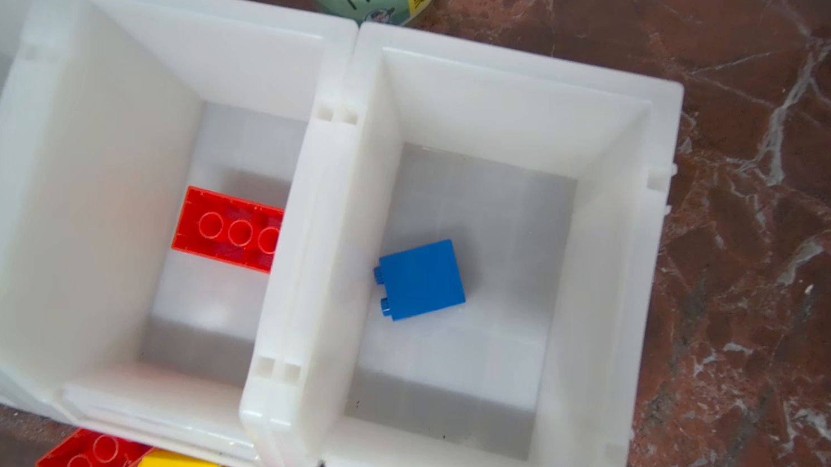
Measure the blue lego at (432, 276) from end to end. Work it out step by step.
True size ≈ 3.8 cm
Edge pixels: (386, 289), (459, 270)
Apparent size = √((459 - 386)² + (289 - 270)²) = 75 px
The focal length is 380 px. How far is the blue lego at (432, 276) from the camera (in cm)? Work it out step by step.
Depth = focal length · true size / apparent size = 380 · 3.8 / 75 = 19.3 cm
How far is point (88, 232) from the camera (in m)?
0.17
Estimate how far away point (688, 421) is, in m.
0.20
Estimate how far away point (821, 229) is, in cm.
20.6
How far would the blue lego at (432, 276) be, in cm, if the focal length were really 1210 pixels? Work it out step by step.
Depth = focal length · true size / apparent size = 1210 · 3.8 / 75 = 61.3 cm
